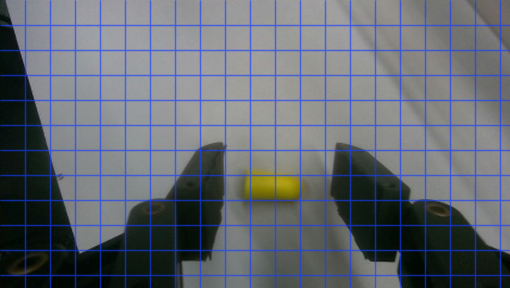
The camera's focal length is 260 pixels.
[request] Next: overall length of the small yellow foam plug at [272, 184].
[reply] 26 millimetres
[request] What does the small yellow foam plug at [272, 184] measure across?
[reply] 12 millimetres
